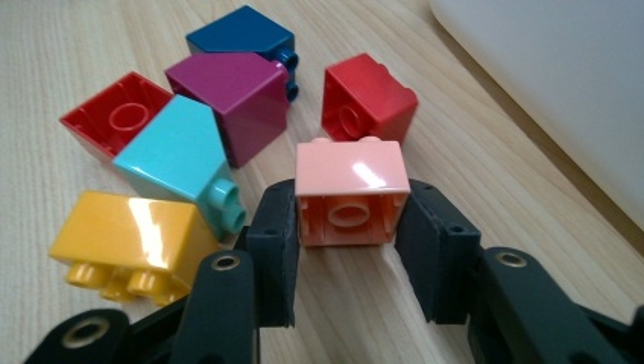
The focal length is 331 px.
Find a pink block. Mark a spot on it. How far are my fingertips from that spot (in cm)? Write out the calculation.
Where the fingertips would meet: pixel (347, 207), depth ~ 11.2 cm
Pink block: pixel (350, 194), depth ~ 7.8 cm
Forward = object depth - fingertip depth = 7.8 - 11.2 = -3.4 cm
Right of the fingertips ~ -0.2 cm
Down from the fingertips ~ -0.5 cm
Distance = sqrt(forward**2 + right**2 + down**2) = sqrt((-3.4)**2 + (-0.2)**2 + (-0.5)**2) = 3.4 cm
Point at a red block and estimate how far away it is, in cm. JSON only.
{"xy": [365, 94], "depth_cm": 11.3}
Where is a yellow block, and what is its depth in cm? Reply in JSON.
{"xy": [134, 234], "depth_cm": 8.3}
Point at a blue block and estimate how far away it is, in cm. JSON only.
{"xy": [248, 35], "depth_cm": 12.8}
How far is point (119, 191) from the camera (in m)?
0.124
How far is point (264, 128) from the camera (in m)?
0.130
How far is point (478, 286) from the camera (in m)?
0.068
